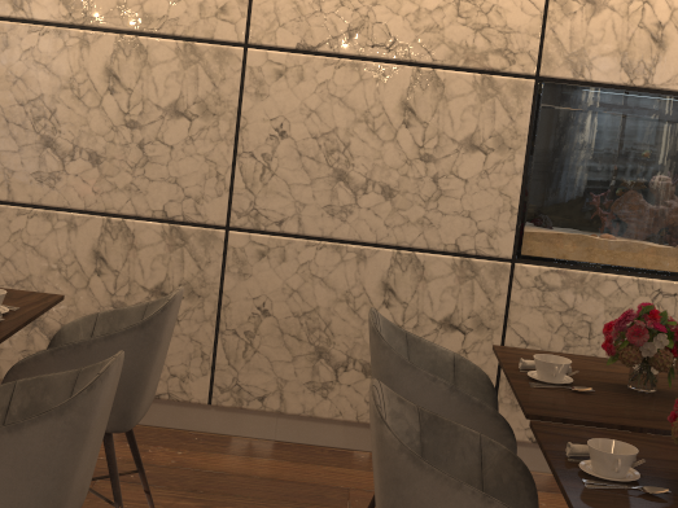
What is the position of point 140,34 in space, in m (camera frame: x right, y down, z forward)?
(-0.85, -0.94, 4.87)

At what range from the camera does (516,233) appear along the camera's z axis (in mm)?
4963

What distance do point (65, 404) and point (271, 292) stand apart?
239 centimetres

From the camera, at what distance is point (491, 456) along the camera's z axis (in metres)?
3.12

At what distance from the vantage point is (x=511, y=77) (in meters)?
4.86

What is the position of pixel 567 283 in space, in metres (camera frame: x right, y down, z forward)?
(0.98, 0.12, 4.97)

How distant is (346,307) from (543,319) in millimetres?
855

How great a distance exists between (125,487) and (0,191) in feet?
4.81

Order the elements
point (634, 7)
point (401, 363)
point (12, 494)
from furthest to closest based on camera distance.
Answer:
point (634, 7)
point (401, 363)
point (12, 494)

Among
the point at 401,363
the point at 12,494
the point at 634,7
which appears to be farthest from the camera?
the point at 634,7

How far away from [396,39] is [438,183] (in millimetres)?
639

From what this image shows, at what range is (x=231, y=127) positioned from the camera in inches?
193

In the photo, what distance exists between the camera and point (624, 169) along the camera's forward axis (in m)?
4.91

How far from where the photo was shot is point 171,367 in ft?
16.6

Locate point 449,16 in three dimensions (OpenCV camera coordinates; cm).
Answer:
(47, -101, 482)

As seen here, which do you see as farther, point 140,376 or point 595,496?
point 140,376

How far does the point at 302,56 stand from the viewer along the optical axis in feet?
15.9

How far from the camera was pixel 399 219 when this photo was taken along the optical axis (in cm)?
495

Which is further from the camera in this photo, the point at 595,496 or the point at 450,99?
the point at 450,99

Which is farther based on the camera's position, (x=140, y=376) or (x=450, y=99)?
(x=450, y=99)

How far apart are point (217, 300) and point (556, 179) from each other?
61.4 inches

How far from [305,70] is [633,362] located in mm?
1961

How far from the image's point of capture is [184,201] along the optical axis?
4.96m
